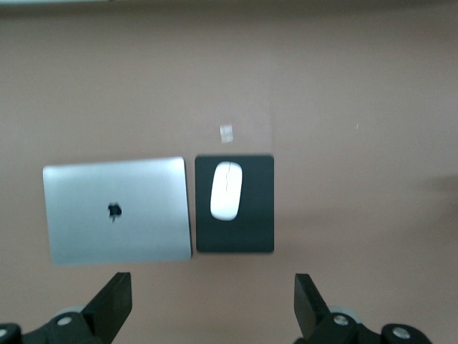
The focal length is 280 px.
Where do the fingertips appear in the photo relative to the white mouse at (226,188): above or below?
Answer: Below.
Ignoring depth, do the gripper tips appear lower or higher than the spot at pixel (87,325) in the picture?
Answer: Higher.
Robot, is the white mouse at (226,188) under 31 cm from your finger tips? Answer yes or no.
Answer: No.
